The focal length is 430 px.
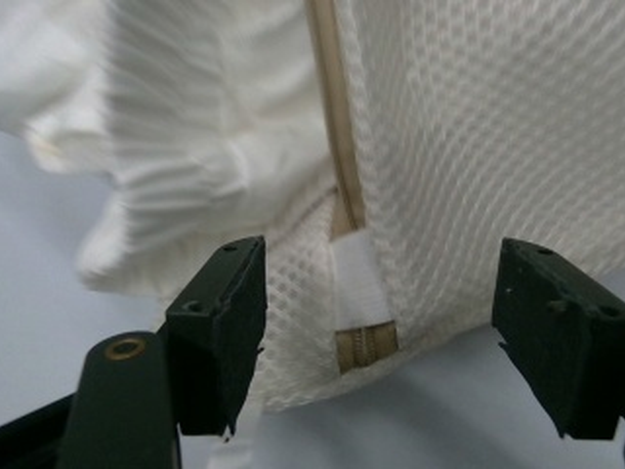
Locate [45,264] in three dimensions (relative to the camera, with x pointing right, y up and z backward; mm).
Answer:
(-125, -14, -206)

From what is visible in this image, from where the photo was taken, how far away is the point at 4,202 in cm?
22.6

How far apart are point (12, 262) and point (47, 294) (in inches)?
1.08

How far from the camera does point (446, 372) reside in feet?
0.507

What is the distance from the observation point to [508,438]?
14.3 cm

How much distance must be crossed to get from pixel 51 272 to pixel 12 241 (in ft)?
0.100

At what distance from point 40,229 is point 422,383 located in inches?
7.63

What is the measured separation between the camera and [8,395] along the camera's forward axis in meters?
0.179

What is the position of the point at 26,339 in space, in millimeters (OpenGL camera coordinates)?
(-124, -46, -191)

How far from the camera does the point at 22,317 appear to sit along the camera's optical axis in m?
0.196

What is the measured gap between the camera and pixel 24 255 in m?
0.211

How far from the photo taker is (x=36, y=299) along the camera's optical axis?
0.199 m

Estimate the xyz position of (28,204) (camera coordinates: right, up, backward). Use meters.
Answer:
(-0.144, 0.015, -0.223)

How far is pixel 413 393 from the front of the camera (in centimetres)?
15.2

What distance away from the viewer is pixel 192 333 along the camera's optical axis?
71mm
